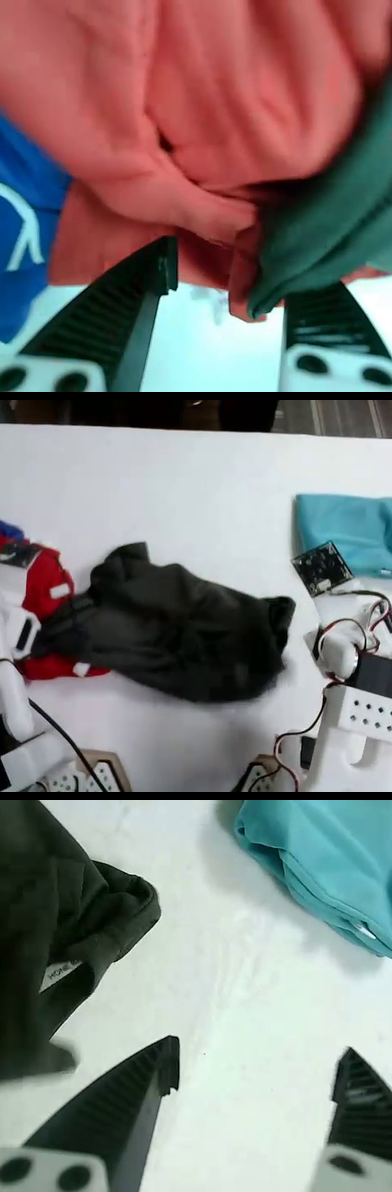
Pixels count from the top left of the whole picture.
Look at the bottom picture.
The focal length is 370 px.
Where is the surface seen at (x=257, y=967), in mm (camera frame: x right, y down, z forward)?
(42, -20, 250)

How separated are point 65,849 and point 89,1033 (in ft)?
0.338

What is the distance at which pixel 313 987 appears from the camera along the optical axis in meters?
0.265

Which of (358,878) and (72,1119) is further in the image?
(358,878)

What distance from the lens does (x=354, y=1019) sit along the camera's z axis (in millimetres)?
277

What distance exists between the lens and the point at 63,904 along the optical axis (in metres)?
0.204

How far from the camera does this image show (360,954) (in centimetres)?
27.8

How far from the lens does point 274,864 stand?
0.788ft

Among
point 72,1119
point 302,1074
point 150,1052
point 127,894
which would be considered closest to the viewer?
point 72,1119

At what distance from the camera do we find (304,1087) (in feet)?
0.863

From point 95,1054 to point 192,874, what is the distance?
126mm

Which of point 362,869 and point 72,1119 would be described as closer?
point 72,1119

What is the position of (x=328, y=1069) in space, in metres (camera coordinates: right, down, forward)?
(0.097, 0.054, 0.270)

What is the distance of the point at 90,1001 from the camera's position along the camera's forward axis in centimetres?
21.5

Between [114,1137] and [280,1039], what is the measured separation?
188 mm

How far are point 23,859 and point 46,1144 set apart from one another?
0.168m

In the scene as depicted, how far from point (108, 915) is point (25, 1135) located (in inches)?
5.16

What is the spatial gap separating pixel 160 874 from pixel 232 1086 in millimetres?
144

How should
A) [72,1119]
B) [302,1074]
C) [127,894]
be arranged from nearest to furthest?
[72,1119] → [127,894] → [302,1074]

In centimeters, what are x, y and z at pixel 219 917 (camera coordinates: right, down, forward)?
(1.5, -5.2, 24.1)

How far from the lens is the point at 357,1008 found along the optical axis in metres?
0.277

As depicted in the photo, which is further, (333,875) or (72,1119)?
(333,875)

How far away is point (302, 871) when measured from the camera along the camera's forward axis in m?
0.218
